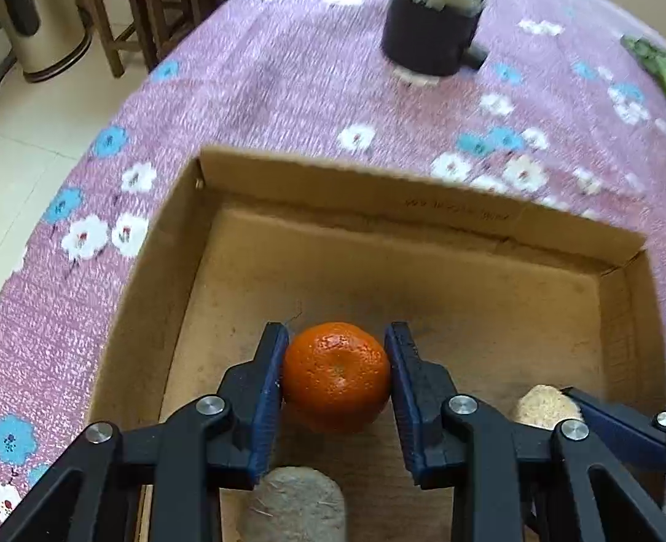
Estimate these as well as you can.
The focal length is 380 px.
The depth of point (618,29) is 317 mm.
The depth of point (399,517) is 115 mm.
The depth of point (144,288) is 112 mm.
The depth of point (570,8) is 310 mm.
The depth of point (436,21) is 175 mm.
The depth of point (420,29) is 183 mm.
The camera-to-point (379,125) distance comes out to 188 mm.
